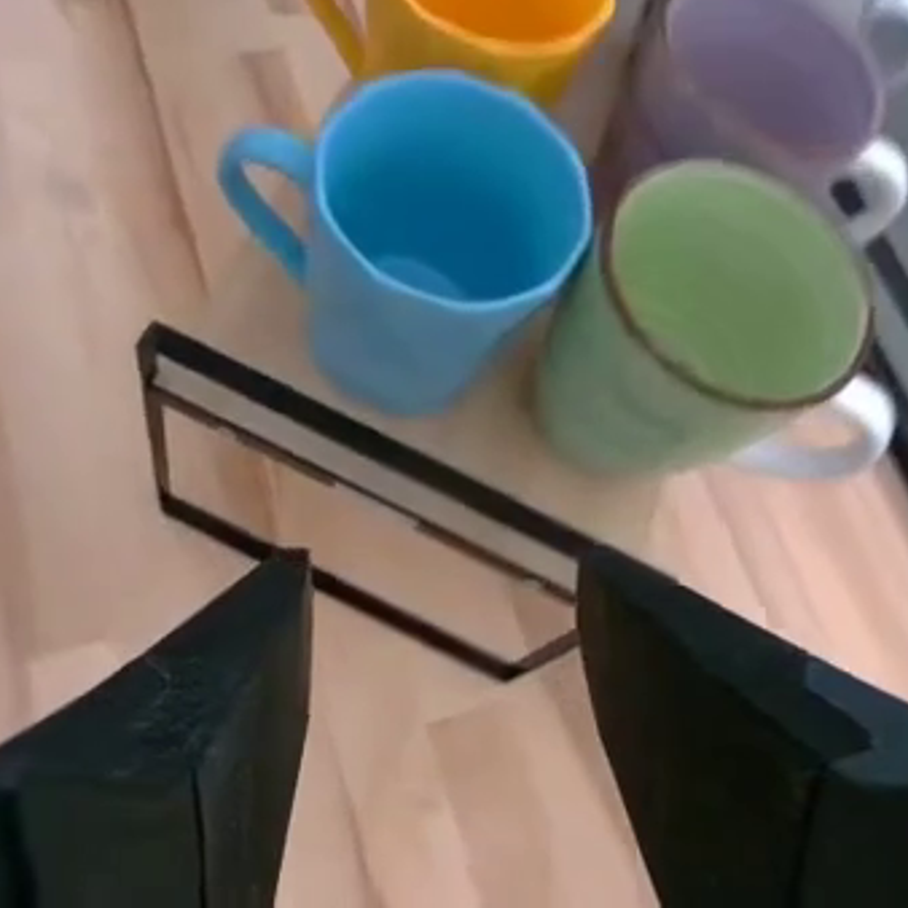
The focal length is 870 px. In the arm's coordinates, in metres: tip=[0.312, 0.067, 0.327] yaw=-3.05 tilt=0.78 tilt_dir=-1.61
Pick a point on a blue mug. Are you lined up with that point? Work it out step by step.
Blue mug: at (420, 197)
Going straight down, the gripper lands at: (299, 747)
Error right in the picture ≈ 0.025 m
Error up in the picture ≈ 0.175 m
Picture right, in the arm's axes = (cos(yaw), sin(yaw)) = (cos(-3.05), sin(-3.05)) = (-0.996, -0.091)
Picture up, in the arm's axes = (-sin(yaw), cos(yaw)) = (0.091, -0.996)
Move = error right · picture right + error up · picture up = 0.025 · (-0.996, -0.091) + 0.175 · (0.091, -0.996) = (-0.009, -0.177) m
New position = tip + move = (0.312, 0.067) + (-0.009, -0.177) = (0.303, -0.110) m
Length of the move = √((-0.009)² + (-0.177)²) = 0.177 m
Lined up (within 0.02 m)? 0.177 ≥ 0.02, so no
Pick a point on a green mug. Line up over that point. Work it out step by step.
Green mug: at (710, 304)
Going straight down, the gripper lands at: (299, 747)
Error right in the picture ≈ 0.127 m
Error up in the picture ≈ 0.135 m
Picture right, in the arm's axes = (cos(yaw), sin(yaw)) = (cos(-3.05), sin(-3.05)) = (-0.996, -0.091)
Picture up, in the arm's axes = (-sin(yaw), cos(yaw)) = (0.091, -0.996)
Move = error right · picture right + error up · picture up = 0.127 · (-0.996, -0.091) + 0.135 · (0.091, -0.996) = (-0.114, -0.146) m
New position = tip + move = (0.312, 0.067) + (-0.114, -0.146) = (0.198, -0.079) m
Length of the move = √((-0.114)² + (-0.146)²) = 0.185 m
Lined up to begin with (within 0.02 m)? 0.185 ≥ 0.02, so no
